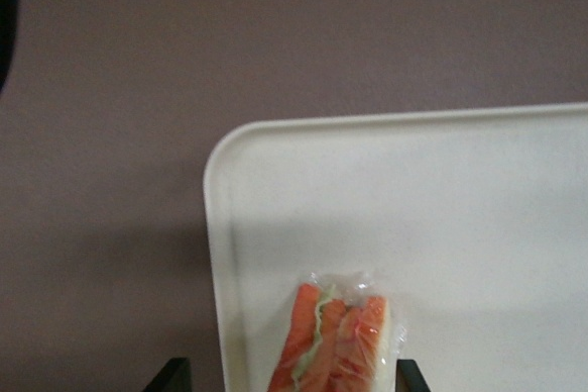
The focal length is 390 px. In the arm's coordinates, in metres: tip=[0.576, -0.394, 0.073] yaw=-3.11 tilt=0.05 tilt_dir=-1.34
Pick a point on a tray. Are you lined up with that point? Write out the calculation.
Tray: pixel (498, 218)
Where the gripper would land: (301, 342)
Error right in the image ≈ 0.111 m
Error up in the image ≈ 0.058 m
Image right, in the arm's axes = (cos(yaw), sin(yaw)) = (cos(-3.11), sin(-3.11)) = (-1.000, -0.032)
Image up, in the arm's axes = (-sin(yaw), cos(yaw)) = (0.032, -1.000)
Move = error right · image right + error up · image up = 0.111 · (-1.000, -0.032) + 0.058 · (0.032, -1.000) = (-0.109, -0.062) m
Goal = tip + move = (0.576, -0.394) + (-0.109, -0.062) = (0.467, -0.456) m
Length of the move = √((-0.109)² + (-0.062)²) = 0.125 m
Lined up (within 0.02 m)? 0.125 ≥ 0.02, so no
